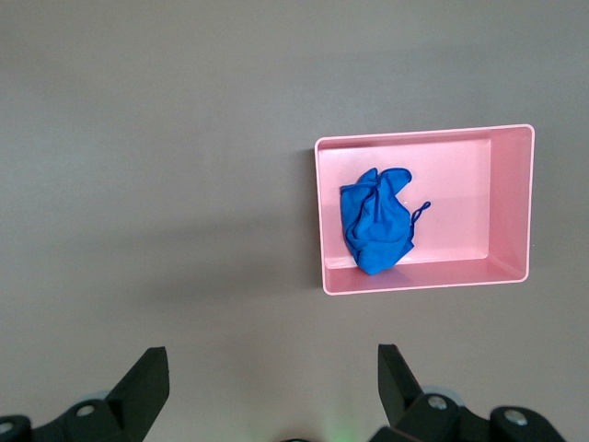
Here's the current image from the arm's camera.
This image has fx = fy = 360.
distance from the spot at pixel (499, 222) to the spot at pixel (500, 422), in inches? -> 23.0 in
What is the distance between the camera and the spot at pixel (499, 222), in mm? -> 600 mm
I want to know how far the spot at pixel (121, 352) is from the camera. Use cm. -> 67.8 cm
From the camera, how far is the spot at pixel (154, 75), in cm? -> 58.8 cm
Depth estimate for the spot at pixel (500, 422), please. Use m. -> 0.095 m
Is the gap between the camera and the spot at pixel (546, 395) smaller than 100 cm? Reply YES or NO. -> YES
